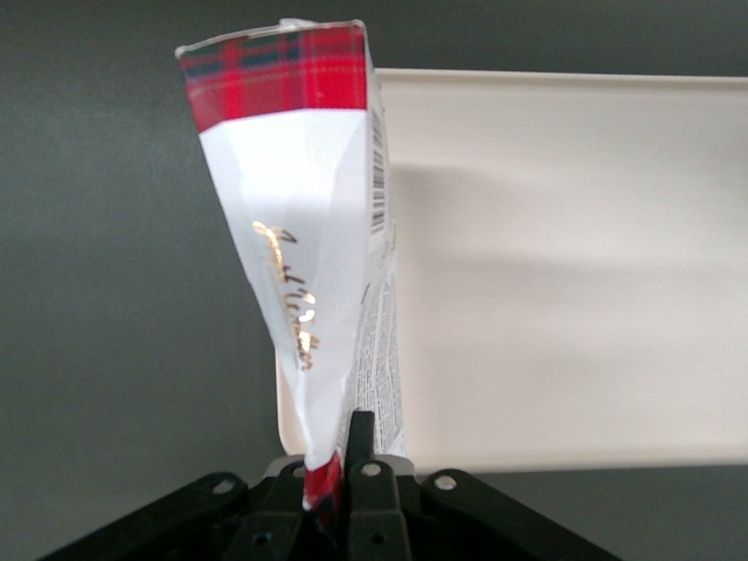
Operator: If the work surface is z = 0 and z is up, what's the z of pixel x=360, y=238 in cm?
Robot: 20.4 cm
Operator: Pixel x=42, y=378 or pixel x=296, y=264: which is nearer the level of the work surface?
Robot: pixel x=42, y=378
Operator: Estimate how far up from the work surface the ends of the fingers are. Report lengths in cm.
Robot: 15.1 cm
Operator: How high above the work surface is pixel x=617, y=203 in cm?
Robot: 0.0 cm
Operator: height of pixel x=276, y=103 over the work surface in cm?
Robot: 20.8 cm
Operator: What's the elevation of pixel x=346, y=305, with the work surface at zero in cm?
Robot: 20.3 cm
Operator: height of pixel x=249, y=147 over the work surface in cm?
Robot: 20.7 cm
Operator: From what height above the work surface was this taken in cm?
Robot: 30.5 cm
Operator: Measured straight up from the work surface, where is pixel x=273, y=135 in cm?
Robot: 20.8 cm
